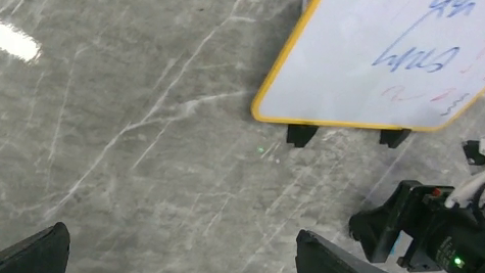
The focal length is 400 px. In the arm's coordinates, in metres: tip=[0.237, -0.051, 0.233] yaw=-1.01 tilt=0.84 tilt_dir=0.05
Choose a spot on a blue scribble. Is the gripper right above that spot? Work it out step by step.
Blue scribble: pixel (462, 2)
Going straight down, the gripper lands at: (67, 168)
Gap right in the image ≈ 0.312 m
Gap up in the image ≈ 0.143 m
Image right, in the arm's axes = (cos(yaw), sin(yaw)) = (cos(-1.01), sin(-1.01)) = (0.532, -0.847)
Image up, in the arm's axes = (-sin(yaw), cos(yaw)) = (0.847, 0.532)
Move = gap right * image right + gap up * image up = 0.312 * (0.532, -0.847) + 0.143 * (0.847, 0.532) = (0.287, -0.188) m
Goal = tip + move = (0.237, -0.051) + (0.287, -0.188) = (0.524, -0.239) m
Distance to move = sqrt(0.287^2 + (-0.188)^2) = 0.343 m
Lined up (within 0.02 m)? 0.343 >= 0.02, so no
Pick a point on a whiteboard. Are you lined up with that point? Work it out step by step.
Whiteboard: pixel (409, 28)
Going straight down, the gripper lands at: (67, 168)
Gap right in the image ≈ 0.277 m
Gap up in the image ≈ 0.123 m
Image right, in the arm's axes = (cos(yaw), sin(yaw)) = (cos(-1.01), sin(-1.01)) = (0.532, -0.847)
Image up, in the arm's axes = (-sin(yaw), cos(yaw)) = (0.847, 0.532)
Move = gap right * image right + gap up * image up = 0.277 * (0.532, -0.847) + 0.123 * (0.847, 0.532) = (0.252, -0.169) m
Goal = tip + move = (0.237, -0.051) + (0.252, -0.169) = (0.489, -0.220) m
Distance to move = sqrt(0.252^2 + (-0.169)^2) = 0.303 m
Lined up (within 0.02 m)? 0.303 >= 0.02, so no
